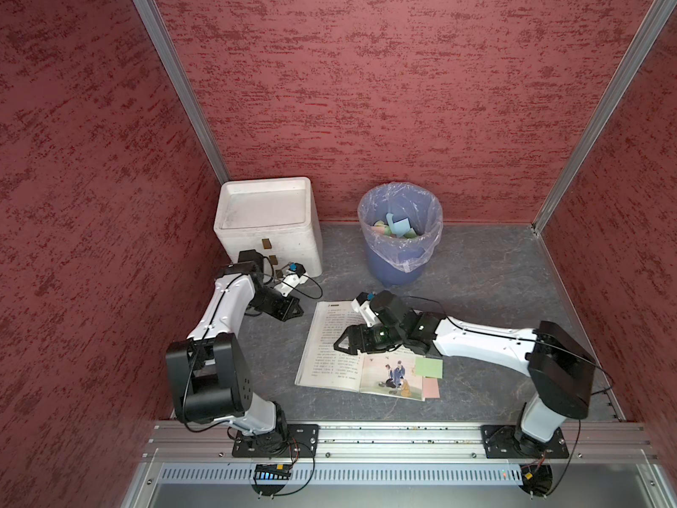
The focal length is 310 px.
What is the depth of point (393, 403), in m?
0.813
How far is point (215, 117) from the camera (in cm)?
93.4
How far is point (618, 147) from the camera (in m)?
0.862
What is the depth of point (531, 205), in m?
1.202
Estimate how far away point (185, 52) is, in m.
0.801
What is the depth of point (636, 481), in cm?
72.0
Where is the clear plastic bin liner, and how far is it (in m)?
(416, 206), 0.992 m
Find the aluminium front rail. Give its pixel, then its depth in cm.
(334, 440), 76.8 cm
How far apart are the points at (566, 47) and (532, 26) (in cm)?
11.6
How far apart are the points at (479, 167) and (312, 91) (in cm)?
59.4
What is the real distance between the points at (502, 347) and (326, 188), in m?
0.848
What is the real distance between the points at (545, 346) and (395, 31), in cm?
77.7
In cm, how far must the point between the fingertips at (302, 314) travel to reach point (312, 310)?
14.0
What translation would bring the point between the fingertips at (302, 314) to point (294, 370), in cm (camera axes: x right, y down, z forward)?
-2.7, 16.1, 1.3
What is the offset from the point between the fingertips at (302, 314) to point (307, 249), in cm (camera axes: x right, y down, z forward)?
-0.8, -18.2, 9.1
